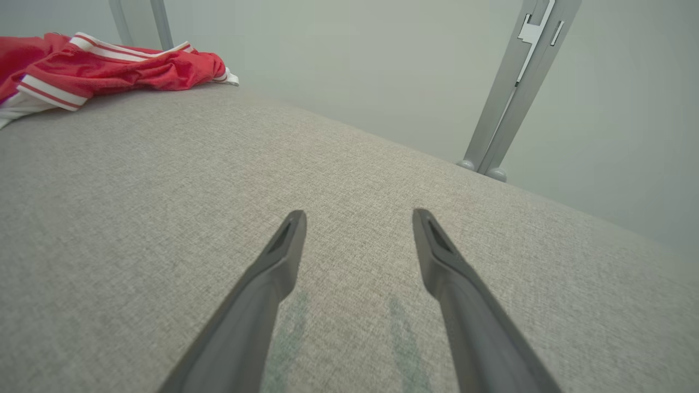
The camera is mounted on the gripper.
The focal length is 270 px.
Q1. what is distance of the garment at (104, 67) to the camera
A1. 27.5 centimetres

Q2. what is distance of the point at (385, 107) to the camera
A2. 57.1 centimetres

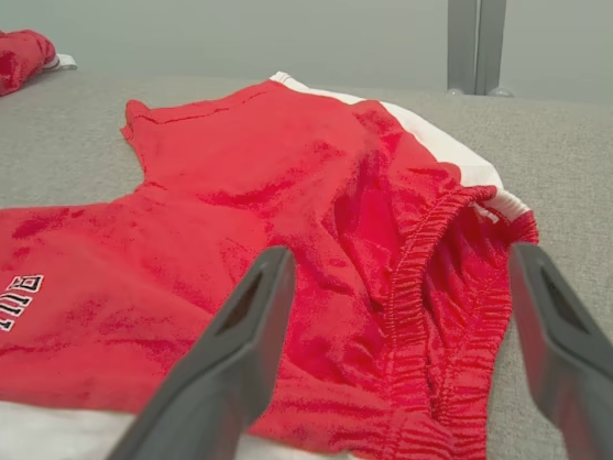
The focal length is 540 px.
Q3. what is distance of the shorts at (205, 264) to the camera
A3. 24.7 centimetres

Q4. what is distance of the point at (485, 106) to the camera
A4. 38.7 centimetres

